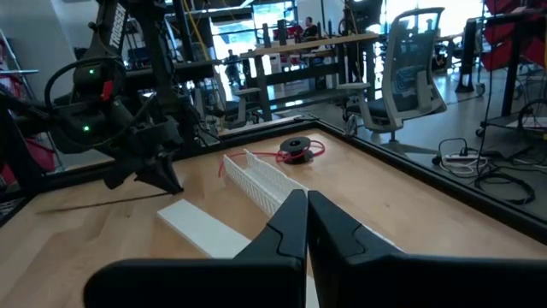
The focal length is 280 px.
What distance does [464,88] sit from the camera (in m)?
3.928

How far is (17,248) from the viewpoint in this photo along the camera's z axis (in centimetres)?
43.7

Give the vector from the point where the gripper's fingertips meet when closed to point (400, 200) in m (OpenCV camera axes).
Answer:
(0.181, 0.050, 0.311)

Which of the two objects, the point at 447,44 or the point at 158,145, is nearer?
the point at 158,145

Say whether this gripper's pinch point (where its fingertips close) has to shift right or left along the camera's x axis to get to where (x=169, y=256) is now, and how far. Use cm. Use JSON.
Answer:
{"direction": "left", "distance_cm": 15.2}

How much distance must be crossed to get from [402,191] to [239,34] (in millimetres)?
3778

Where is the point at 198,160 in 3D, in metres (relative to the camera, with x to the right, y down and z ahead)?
(-0.192, 0.012, 0.702)

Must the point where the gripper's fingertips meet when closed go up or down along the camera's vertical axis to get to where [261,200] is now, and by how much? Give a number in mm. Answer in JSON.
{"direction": "down", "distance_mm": 52}

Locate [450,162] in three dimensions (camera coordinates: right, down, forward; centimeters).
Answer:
(135.6, 5.0, 211.8)

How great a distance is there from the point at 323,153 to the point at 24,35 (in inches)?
150.08

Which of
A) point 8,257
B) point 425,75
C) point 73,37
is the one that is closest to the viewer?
point 8,257

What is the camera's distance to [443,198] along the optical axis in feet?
1.345

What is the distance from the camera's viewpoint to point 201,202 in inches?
19.62

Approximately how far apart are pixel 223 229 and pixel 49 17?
3.888 m

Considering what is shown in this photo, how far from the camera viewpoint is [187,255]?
14.52 inches

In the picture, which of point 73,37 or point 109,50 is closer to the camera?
point 109,50

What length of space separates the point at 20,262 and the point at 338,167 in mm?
539

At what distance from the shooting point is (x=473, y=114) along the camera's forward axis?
9.901 ft

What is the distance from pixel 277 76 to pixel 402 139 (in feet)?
4.349

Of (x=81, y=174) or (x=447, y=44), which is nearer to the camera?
(x=81, y=174)

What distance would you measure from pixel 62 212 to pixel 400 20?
5.973 feet

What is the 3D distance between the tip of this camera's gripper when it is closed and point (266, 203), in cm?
32.3

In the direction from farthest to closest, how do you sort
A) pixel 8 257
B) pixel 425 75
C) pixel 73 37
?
1. pixel 73 37
2. pixel 425 75
3. pixel 8 257

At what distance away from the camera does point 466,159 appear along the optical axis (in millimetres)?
2102

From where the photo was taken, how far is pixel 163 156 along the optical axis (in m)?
0.527

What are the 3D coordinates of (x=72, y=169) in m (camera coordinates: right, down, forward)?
(-0.516, 0.036, 0.699)

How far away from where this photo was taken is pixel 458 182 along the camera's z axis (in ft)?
1.364
